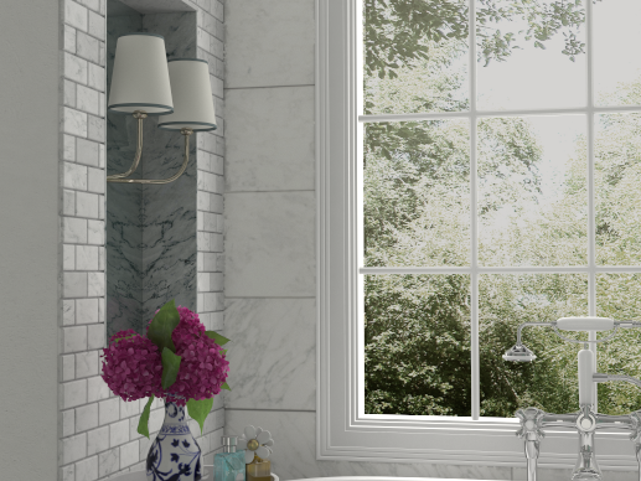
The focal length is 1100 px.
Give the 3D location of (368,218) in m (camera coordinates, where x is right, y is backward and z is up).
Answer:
(0.39, -8.90, 0.18)

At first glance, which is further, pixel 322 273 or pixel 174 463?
pixel 322 273

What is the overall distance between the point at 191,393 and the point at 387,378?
6402 millimetres

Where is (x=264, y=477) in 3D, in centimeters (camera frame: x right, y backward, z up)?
(-42, -826, -179)

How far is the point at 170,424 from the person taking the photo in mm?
2585

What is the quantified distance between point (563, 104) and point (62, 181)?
6495mm

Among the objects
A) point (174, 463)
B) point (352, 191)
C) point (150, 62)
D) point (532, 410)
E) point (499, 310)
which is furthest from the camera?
point (499, 310)

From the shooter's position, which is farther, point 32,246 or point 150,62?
point 150,62

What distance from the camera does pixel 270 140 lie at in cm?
380

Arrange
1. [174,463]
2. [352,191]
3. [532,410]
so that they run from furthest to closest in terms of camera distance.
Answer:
1. [352,191]
2. [532,410]
3. [174,463]

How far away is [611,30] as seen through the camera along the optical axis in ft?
27.9

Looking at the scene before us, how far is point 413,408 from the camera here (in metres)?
8.77

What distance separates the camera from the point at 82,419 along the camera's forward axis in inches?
108

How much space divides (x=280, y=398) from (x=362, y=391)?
0.28 meters

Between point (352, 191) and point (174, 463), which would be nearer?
point (174, 463)

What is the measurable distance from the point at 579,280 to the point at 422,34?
2333mm

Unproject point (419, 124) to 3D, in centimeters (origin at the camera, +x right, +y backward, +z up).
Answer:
(80, -883, 93)

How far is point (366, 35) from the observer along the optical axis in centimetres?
895

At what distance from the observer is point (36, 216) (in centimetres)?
267

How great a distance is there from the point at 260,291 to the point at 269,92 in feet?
2.27

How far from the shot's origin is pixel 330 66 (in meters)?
3.76

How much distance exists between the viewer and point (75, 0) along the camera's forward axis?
274cm

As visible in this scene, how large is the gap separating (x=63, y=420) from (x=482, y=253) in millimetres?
6336
